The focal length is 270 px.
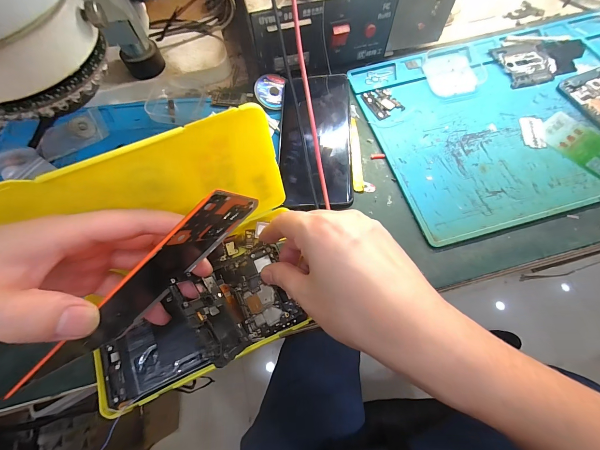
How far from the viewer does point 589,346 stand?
920mm

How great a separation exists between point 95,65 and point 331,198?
0.199 metres

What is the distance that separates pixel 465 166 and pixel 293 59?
22.8cm

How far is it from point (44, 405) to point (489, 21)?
2.544 feet

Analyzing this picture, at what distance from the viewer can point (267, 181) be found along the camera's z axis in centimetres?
23.7

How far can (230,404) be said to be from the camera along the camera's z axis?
91.8cm

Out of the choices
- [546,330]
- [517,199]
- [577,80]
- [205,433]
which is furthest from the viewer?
[546,330]

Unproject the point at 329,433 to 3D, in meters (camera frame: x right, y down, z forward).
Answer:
(0.044, 0.315, 0.410)

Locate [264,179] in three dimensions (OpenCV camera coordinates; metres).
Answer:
(-0.031, -0.039, 0.234)

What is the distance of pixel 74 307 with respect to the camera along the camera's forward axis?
128mm

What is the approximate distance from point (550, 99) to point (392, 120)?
190 mm

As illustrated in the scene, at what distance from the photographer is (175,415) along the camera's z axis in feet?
2.758

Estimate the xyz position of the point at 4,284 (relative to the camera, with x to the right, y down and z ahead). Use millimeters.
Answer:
(-145, 29, 134)

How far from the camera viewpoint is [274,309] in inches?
8.72

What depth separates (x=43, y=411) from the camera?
0.323 meters

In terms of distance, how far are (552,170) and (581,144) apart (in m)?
0.054

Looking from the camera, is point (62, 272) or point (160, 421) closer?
point (62, 272)

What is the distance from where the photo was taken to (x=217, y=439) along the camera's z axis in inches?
34.66

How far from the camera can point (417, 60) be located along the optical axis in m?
0.349

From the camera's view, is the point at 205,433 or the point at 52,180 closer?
the point at 52,180

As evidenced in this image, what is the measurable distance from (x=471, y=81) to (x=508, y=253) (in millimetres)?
221

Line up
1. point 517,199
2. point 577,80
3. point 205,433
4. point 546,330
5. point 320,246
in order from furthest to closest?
point 546,330 → point 205,433 → point 577,80 → point 517,199 → point 320,246

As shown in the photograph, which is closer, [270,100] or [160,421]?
[270,100]
